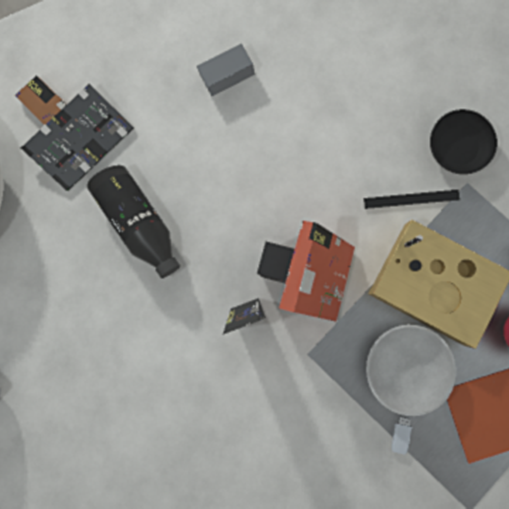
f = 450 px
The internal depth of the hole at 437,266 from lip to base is 14 millimeters.
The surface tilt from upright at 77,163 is 75 deg.
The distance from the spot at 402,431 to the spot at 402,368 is 81 millimeters.
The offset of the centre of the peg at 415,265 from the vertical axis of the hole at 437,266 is 29 millimeters.
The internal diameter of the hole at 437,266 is 20 millimeters.
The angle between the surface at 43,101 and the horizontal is 0 deg.
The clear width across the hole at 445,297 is 41 millimeters.
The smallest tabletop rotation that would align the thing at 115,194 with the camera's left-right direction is 55 deg.
